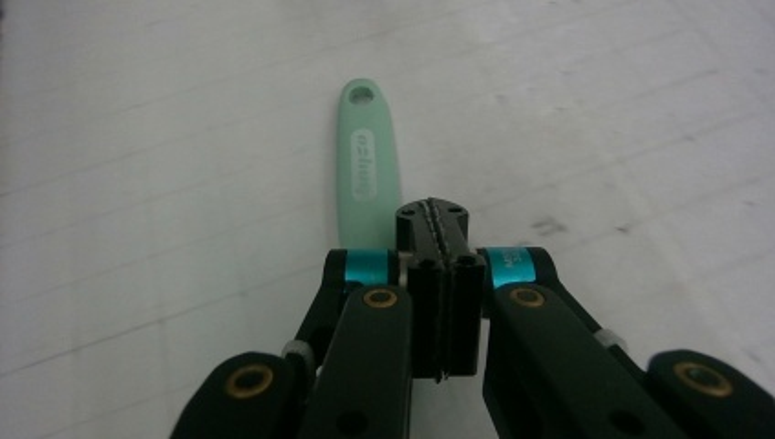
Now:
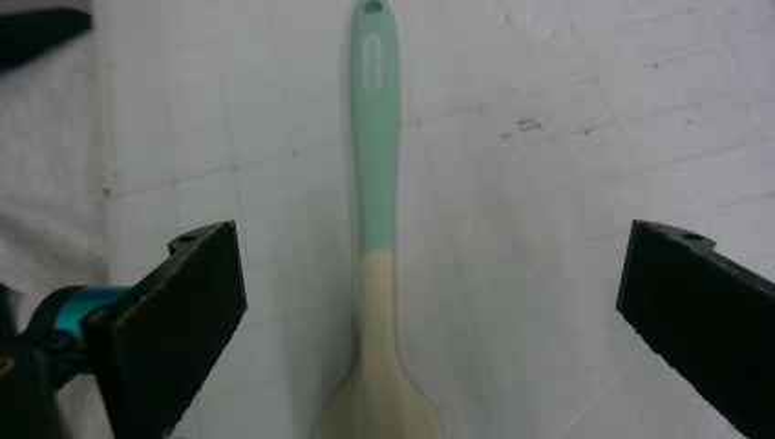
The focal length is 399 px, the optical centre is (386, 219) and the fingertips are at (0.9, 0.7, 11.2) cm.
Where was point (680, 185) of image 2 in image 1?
[765, 291]
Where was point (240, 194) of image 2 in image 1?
[168, 358]
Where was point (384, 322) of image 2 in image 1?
out of view
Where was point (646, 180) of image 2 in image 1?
[717, 288]
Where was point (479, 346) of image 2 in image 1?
out of view
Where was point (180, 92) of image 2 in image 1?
[92, 222]
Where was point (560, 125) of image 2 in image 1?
[588, 224]
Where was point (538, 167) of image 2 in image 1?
[571, 284]
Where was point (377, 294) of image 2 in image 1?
out of view
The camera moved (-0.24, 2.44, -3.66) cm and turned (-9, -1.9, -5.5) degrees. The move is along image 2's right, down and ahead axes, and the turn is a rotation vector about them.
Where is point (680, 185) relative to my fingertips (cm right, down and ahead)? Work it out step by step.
Match in image 1: (765, 291)
Lens distortion: small
Without the rotation = (765, 291) rotated by (9, 1.9, 5.5) degrees = (776, 266)
Disparity in x = 776 - 680 = 96 px
Pixels from centre = 776 - 386 = 390 px
Depth = (focal length * move right - pixels from centre * move ahead) / disparity = (399 * (-0.24) - 390 * (-3.66)) / 96 = (-95.76 - (-1427.4)) / 96 = 1331.64 / 96 = 13.9 cm
Right of the camera ~ 10.4 cm
Down from the camera ~ -1.2 cm
Offset = (right, down, depth) - fingertips = (10.4, -1.2, 13.9) - (0.9, 0.7, 11.2) = (9.5, -1.9, 2.7) cm
If I closed now, would that point be between the fingertips? no
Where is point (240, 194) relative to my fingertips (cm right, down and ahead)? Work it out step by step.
Match in image 1: (168, 358)
Lens distortion: small
Without the rotation = (168, 358) rotated by (9, 1.9, 5.5) degrees = (184, 270)
Disparity in y = 270 - 194 = 76 px
Pixels from centre = 270 - 219 = 51 px
Depth = (focal length * move down - pixels from centre * move ahead) / disparity = (399 * 2.44 - 51 * (-3.66)) / 76 = (973.56 - (-186.66)) / 76 = 1160.22 / 76 = 15.3 cm
Right of the camera = (x - centre x) * depth / focal length = (240 - 386) * 15.3 / 399 = -5.6 cm
Down from the camera = (y - centre y) * depth / focal length = (194 - 219) * 15.3 / 399 = -1.0 cm
Offset = (right, down, depth) - fingertips = (-5.6, -1.0, 15.3) - (0.9, 0.7, 11.2) = (-6.5, -1.7, 4.1) cm
If I closed now, would that point be between the fingertips? no
